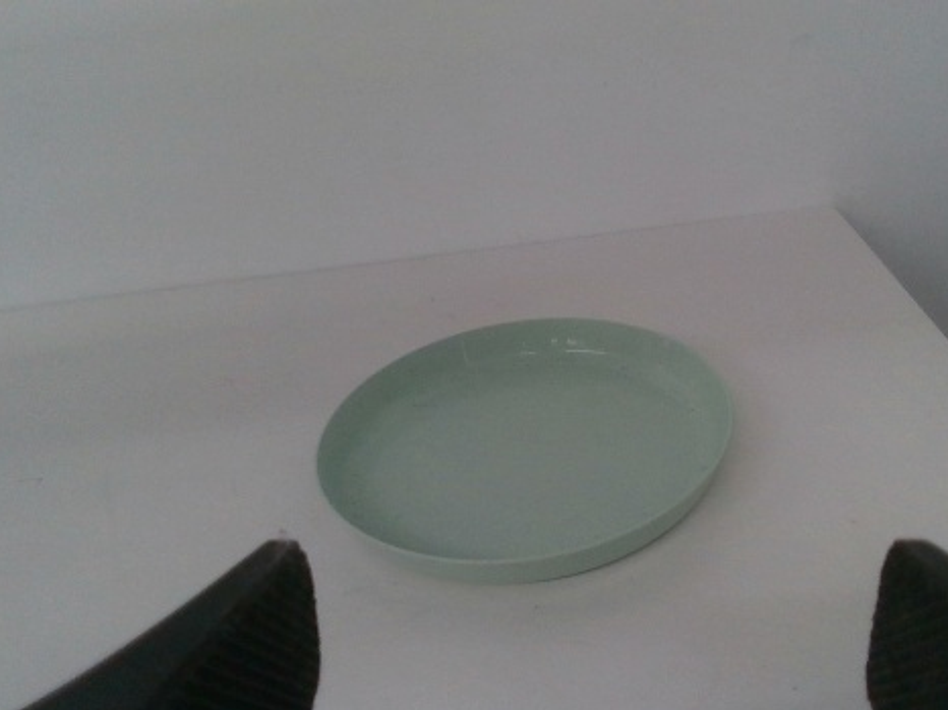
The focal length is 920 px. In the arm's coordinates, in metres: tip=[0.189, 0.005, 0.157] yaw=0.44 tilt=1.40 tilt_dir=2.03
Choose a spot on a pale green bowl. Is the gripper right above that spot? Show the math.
Pale green bowl: at (529, 442)
Going straight down, the gripper lands: below the picture
Gap right in the picture ≈ -0.029 m
Gap up in the picture ≈ 0.268 m
Picture right, in the arm's axes = (cos(yaw), sin(yaw)) = (cos(0.44), sin(0.44)) = (0.905, 0.426)
Picture up, in the arm's axes = (-sin(yaw), cos(yaw)) = (-0.426, 0.905)
Move = gap right × picture right + gap up × picture up = -0.029 × (0.905, 0.426) + 0.268 × (-0.426, 0.905) = (-0.140, 0.230) m
Target = tip + move = (0.189, 0.005) + (-0.140, 0.230) = (0.049, 0.235) m
Length of the move = √((-0.140)² + 0.230²) = 0.269 m
Lined up (within 0.02 m)? 0.269 ≥ 0.02, so no
